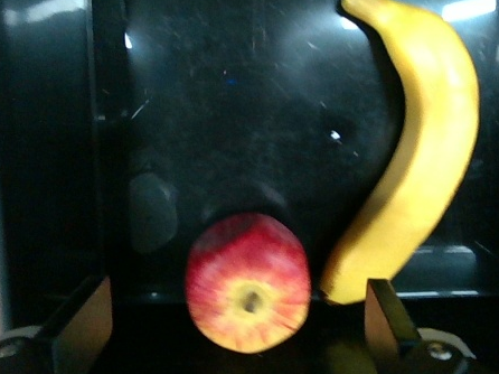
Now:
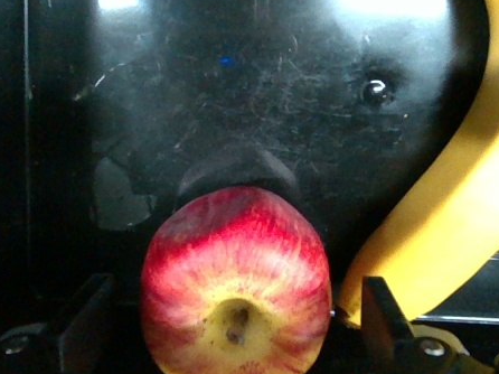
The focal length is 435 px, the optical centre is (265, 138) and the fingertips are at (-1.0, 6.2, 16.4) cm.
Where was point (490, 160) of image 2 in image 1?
[408, 184]
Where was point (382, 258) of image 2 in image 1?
[345, 252]
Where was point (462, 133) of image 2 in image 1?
[392, 166]
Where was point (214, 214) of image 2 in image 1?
[230, 233]
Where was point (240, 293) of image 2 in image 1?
[250, 281]
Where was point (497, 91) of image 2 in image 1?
[410, 137]
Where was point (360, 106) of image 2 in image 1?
[324, 150]
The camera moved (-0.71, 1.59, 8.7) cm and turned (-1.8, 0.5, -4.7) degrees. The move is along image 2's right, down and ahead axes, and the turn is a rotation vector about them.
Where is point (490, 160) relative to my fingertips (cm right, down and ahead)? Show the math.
In image 1: (408, 184)
Lens distortion: small
With the camera's turn undone = (408, 184) rotated by (1.8, -0.5, 4.7) degrees = (400, 181)
Parallax in x = 400 - 490 = -90 px
Pixels from centre = 400 - 265 = 135 px
Depth = (focal length · move right - pixels from centre · move ahead) / parallax = (435 · (-0.71) - 135 · 8.7) / (-90) = (-308.85 - 1174.5) / (-90) = -1483.35 / (-90) = 16.5 cm
Right of the camera = (x - centre x) · depth / focal length = (490 - 265) · 16.5 / 435 = 8.5 cm
Down from the camera = (y - centre y) · depth / focal length = (160 - 138) · 16.5 / 435 = 0.8 cm
Offset = (right, down, depth) - fingertips = (8.5, 0.8, 16.5) - (-1.0, 6.2, 16.4) = (9.5, -5.4, 0.1) cm
Between the fingers? no
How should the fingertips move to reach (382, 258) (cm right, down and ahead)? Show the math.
In image 1: (345, 252)
Lens distortion: small
With the camera's turn undone = (345, 252) rotated by (1.8, -0.5, 4.7) degrees = (332, 243)
Parallax in x = 332 - 382 = -50 px
Pixels from centre = 332 - 265 = 67 px
Depth = (focal length · move right - pixels from centre · move ahead) / parallax = (435 · (-0.71) - 67 · 8.7) / (-50) = (-308.85 - 582.9) / (-50) = -891.75 / (-50) = 17.8 cm
Right of the camera = (x - centre x) · depth / focal length = (382 - 265) · 17.8 / 435 = 4.8 cm
Down from the camera = (y - centre y) · depth / focal length = (258 - 138) · 17.8 / 435 = 4.9 cm
Offset = (right, down, depth) - fingertips = (4.8, 4.9, 17.8) - (-1.0, 6.2, 16.4) = (5.8, -1.3, 1.4) cm
Between the fingers? no
